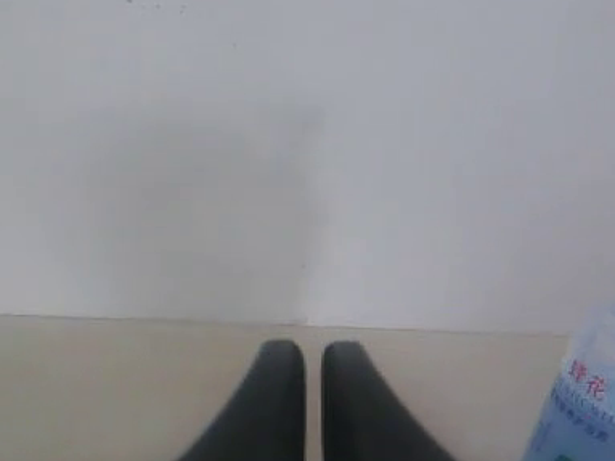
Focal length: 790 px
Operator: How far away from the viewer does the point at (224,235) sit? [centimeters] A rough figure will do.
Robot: I'd say 73 cm.
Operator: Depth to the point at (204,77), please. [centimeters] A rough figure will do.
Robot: It's about 65 cm away.
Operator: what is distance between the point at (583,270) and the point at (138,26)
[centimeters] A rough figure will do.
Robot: roughly 57 cm
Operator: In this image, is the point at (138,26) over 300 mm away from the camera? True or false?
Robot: True.
